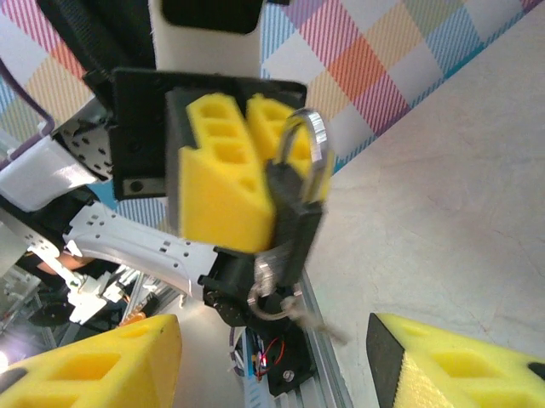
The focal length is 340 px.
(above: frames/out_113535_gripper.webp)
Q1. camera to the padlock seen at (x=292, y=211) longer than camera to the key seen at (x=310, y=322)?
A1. No.

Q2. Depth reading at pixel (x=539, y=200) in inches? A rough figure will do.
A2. 14 in.

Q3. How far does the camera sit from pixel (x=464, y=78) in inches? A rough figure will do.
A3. 23 in.

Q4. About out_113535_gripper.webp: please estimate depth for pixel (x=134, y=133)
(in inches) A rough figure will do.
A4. 6 in.

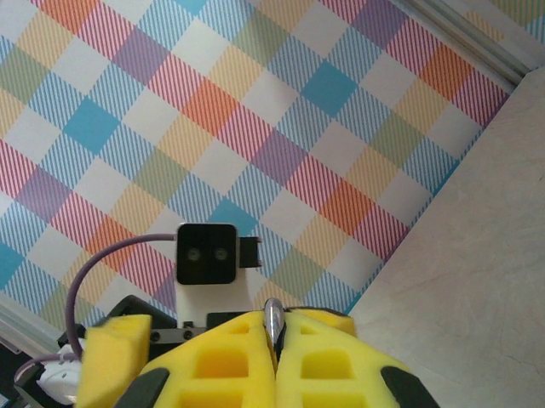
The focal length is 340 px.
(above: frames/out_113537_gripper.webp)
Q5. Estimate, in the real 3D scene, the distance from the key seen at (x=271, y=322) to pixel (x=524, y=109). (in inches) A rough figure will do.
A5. 27 in.

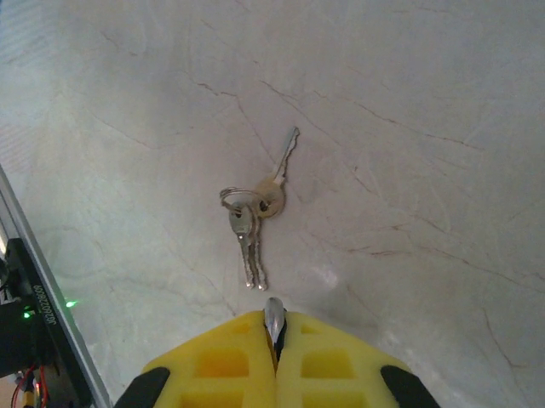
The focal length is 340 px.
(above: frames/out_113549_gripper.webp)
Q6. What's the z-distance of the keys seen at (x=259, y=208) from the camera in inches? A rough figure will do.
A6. 6 in.

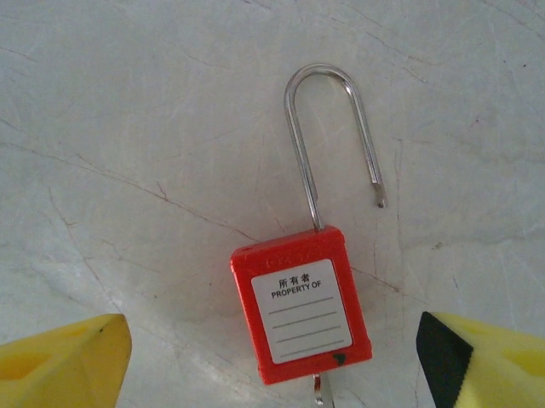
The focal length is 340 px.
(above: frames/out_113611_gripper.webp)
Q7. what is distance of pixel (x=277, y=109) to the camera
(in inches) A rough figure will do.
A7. 5 in.

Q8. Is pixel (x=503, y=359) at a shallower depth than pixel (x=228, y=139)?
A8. Yes.

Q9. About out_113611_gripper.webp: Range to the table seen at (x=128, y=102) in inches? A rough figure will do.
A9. 5 in.

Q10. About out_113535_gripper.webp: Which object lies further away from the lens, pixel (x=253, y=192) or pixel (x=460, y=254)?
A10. Pixel (x=460, y=254).

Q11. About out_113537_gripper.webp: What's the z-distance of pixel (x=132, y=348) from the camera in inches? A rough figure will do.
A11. 5 in.

